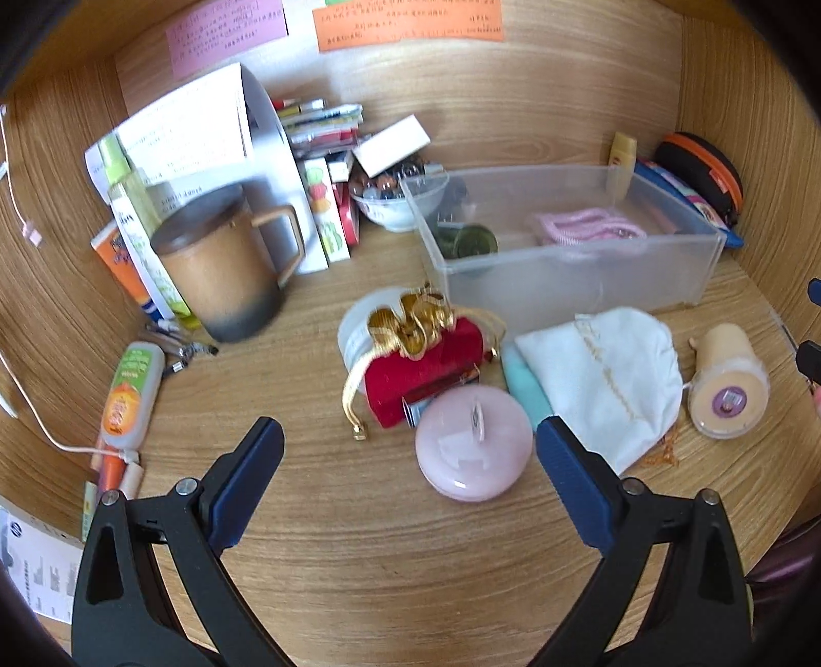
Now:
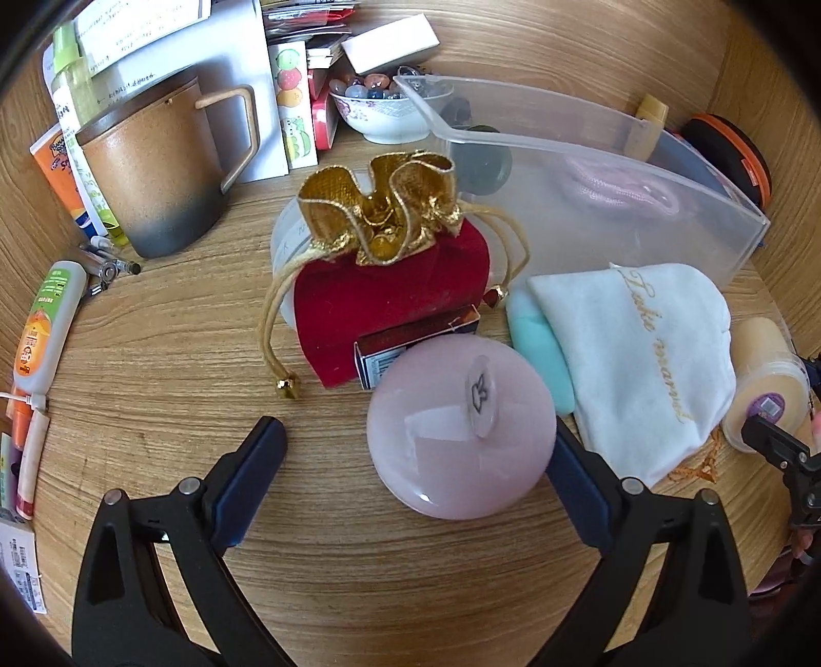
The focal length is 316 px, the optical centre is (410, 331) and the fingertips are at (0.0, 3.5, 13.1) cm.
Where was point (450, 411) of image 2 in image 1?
[463, 434]
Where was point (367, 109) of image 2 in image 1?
[382, 208]
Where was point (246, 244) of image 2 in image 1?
[307, 330]
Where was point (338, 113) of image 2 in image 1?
[360, 210]
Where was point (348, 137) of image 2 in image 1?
[369, 228]
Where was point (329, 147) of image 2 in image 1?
[356, 241]
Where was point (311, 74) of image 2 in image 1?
[334, 186]
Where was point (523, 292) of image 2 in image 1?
[511, 348]
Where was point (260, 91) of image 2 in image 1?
[298, 205]
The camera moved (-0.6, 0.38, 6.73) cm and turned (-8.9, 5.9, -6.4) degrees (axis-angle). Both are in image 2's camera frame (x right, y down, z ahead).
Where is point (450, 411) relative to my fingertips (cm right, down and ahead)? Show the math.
Same point in image 1: (463, 434)
Lens distortion: too large to triangulate
Estimated depth ≈ 8.3 cm
Right of the camera = (x - centre x) × depth / focal length = (450 - 410) × 8.3 / 316 = 1.1 cm
Down from the camera = (y - centre y) × depth / focal length = (411 - 331) × 8.3 / 316 = 2.1 cm
From the fingertips = (right, down, depth) - fingertips = (1.1, 2.1, 8.3) - (0.0, 3.5, 13.1) = (1.1, -1.4, -4.8) cm
Between the fingers? no
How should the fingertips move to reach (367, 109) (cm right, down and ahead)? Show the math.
Same point in image 1: (382, 208)
Lens distortion: too large to triangulate
Estimated depth ≈ 19.5 cm
Right of the camera ≈ -3.3 cm
Down from the camera ≈ -16.9 cm
From the fingertips = (right, down, depth) - fingertips = (-3.3, -16.9, 19.5) - (0.0, 3.5, 13.1) = (-3.3, -20.4, 6.4) cm
Between the fingers? no
